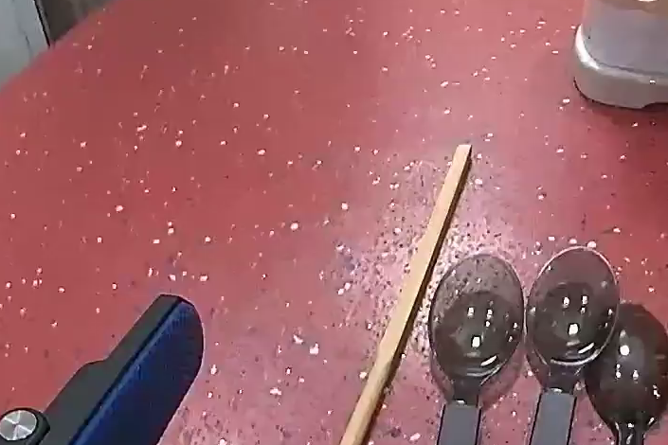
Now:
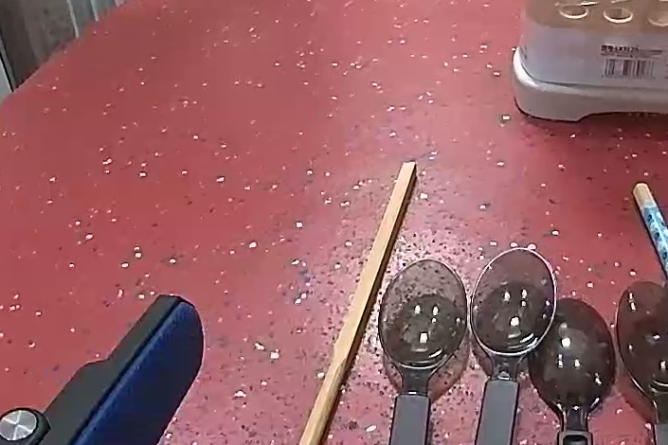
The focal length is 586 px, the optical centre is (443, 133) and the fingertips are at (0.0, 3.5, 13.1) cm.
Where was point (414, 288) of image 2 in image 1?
[467, 283]
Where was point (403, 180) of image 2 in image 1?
[457, 163]
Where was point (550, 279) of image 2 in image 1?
[610, 281]
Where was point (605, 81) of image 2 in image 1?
out of view
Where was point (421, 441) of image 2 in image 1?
out of view
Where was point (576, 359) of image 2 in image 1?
[635, 370]
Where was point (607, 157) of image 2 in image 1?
out of view
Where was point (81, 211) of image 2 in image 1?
[113, 181]
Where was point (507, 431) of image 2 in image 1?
out of view
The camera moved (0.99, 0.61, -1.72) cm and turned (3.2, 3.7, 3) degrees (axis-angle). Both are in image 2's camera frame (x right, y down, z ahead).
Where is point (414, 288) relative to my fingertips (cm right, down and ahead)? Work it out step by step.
In image 1: (467, 283)
Lens distortion: small
Corrected for the turn = (467, 283) rotated by (-3.2, -3.7, -3) degrees = (438, 318)
Disparity in y = 318 − 288 = 30 px
Pixels from centre = 318 − 133 = 185 px
Depth = (focal length × move down − pixels from centre × move ahead) ÷ disparity = (586 × 0.61 − 185 × (-1.72)) ÷ 30 = (357.46 − (-318.2)) ÷ 30 = 675.66 ÷ 30 = 22.5 cm
Right of the camera = (x − centre x) × depth ÷ focal length = (414 − 443) × 22.5 ÷ 586 = -1.1 cm
Down from the camera = (y − centre y) × depth ÷ focal length = (288 − 133) × 22.5 ÷ 586 = 6.0 cm
From the fingertips = (right, down, depth) − fingertips = (-1.1, 6.0, 22.5) − (0.0, 3.5, 13.1) = (-1.1, 2.5, 9.4) cm
Is that point where the fingertips would close? no
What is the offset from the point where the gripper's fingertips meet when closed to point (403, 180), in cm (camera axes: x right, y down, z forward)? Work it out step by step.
In image 1: (457, 163)
Lens distortion: small
Corrected for the turn = (457, 163) rotated by (-3.2, -3.7, -3) degrees = (422, 196)
Disparity in x = 422 − 403 = 19 px
Pixels from centre = 422 − 443 = -21 px
Depth = (focal length × move right − pixels from centre × move ahead) ÷ disparity = (586 × 0.99 − (-21) × (-1.72)) ÷ 19 = (580.14 − 36.12) ÷ 19 = 544.02 ÷ 19 = 28.6 cm
Right of the camera = (x − centre x) × depth ÷ focal length = (403 − 443) × 28.6 ÷ 586 = -2.0 cm
Down from the camera = (y − centre y) × depth ÷ focal length = (180 − 133) × 28.6 ÷ 586 = 2.3 cm
From the fingertips = (right, down, depth) − fingertips = (-2.0, 2.3, 28.6) − (0.0, 3.5, 13.1) = (-2.0, -1.2, 15.5) cm
Is that point where the fingertips would close? no
